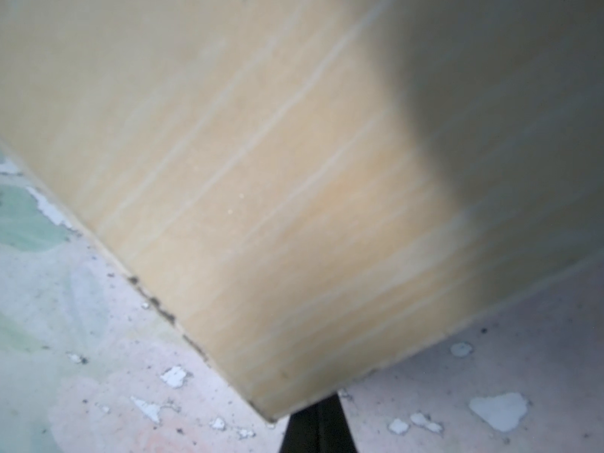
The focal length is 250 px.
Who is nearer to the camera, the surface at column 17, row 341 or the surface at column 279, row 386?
The surface at column 279, row 386.
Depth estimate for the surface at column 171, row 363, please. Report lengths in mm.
100 mm.
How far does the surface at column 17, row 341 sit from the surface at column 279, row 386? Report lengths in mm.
117 mm.
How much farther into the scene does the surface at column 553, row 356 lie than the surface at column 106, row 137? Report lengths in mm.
27 mm.
